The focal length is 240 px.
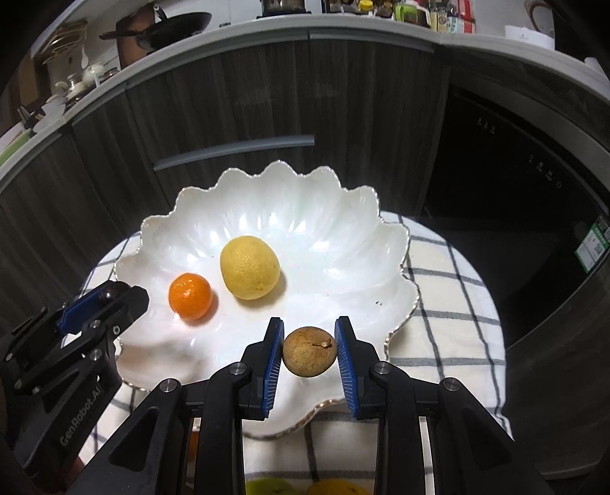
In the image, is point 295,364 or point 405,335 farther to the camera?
point 405,335

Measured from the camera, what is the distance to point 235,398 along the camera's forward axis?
62 millimetres

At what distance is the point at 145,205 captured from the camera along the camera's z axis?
0.801 m

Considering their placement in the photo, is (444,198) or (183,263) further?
(444,198)

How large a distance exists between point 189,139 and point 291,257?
0.655 meters

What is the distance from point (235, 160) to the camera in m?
0.696

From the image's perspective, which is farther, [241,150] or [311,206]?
[241,150]

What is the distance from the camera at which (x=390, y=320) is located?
15.9 cm

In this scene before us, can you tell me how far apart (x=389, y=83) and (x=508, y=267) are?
578 millimetres

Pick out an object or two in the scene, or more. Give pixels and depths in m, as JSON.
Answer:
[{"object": "brown longan", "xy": [310, 351], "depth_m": 0.100}, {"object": "lemon", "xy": [250, 267], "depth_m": 0.193}]

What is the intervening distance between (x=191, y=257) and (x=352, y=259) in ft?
0.616

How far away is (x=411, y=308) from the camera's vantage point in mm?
142

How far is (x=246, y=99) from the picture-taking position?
0.545 metres

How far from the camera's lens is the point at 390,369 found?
7.3cm

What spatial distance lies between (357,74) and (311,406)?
0.724 meters

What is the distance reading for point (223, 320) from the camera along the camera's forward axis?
215mm

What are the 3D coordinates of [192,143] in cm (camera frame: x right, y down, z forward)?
(-38.3, -39.4, 63.6)

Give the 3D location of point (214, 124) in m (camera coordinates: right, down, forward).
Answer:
(-0.293, -0.429, 0.596)
